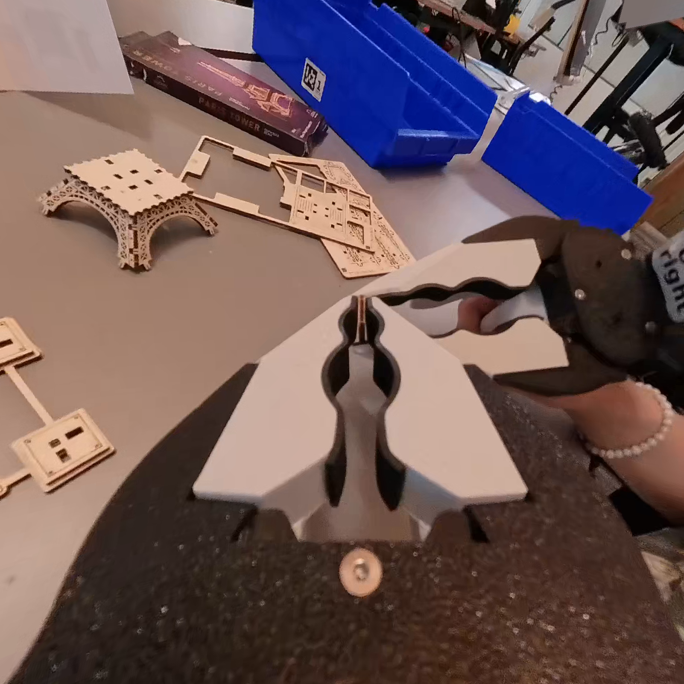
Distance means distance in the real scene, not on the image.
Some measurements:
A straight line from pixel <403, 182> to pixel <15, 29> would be 350 mm long.
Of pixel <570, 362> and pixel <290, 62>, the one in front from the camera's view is pixel <570, 362>.
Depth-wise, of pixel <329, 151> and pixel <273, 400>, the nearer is pixel <273, 400>.
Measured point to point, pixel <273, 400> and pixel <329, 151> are 388 mm apart.
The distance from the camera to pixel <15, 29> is 245 mm.
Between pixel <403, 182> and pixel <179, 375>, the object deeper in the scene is pixel <403, 182>.
